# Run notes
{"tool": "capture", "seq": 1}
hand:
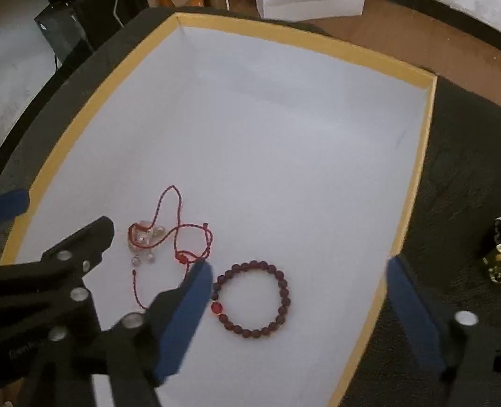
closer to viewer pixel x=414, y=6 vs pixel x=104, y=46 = pixel x=104, y=46
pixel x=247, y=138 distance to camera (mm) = 282
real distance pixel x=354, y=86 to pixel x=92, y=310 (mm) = 228
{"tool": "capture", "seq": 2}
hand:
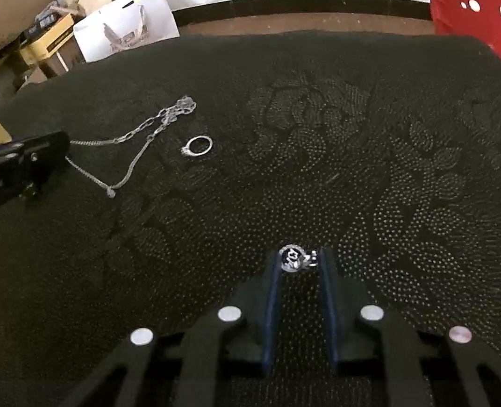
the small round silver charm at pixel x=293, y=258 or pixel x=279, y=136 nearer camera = small round silver charm at pixel x=293, y=258
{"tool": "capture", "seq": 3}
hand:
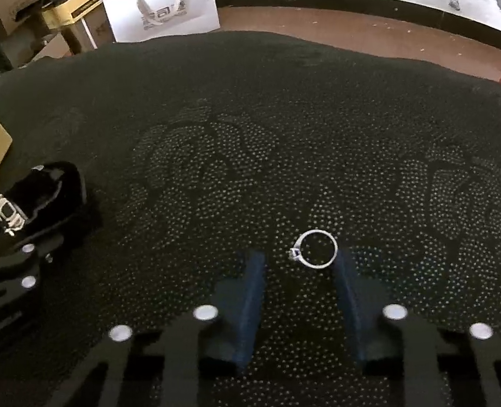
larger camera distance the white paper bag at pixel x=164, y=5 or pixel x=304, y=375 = white paper bag at pixel x=164, y=5
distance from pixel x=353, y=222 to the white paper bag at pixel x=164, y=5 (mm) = 1153
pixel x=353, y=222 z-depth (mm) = 132
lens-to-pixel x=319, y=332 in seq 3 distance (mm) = 111
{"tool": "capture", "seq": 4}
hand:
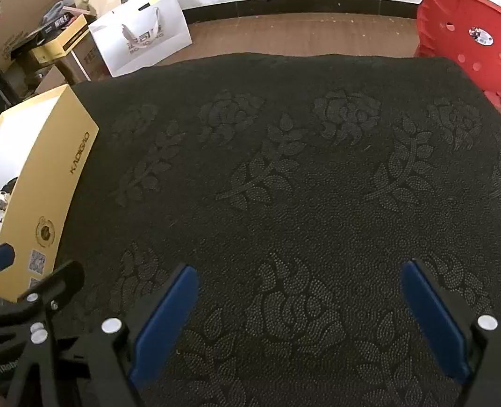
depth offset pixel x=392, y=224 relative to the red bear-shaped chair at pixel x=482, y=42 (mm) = -114
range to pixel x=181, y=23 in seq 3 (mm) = 1005
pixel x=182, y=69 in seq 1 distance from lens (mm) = 277
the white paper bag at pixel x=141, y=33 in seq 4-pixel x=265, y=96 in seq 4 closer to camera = pixel x=265, y=96 in seq 4
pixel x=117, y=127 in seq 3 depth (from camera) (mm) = 194
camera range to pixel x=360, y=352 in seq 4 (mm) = 225
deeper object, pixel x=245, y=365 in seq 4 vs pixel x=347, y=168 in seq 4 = pixel x=347, y=168 in seq 4
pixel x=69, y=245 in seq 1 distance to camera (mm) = 111
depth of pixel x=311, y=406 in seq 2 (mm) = 108
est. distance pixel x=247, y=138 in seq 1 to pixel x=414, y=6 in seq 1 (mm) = 1383
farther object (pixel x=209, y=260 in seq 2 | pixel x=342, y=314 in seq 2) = pixel x=209, y=260 in seq 2
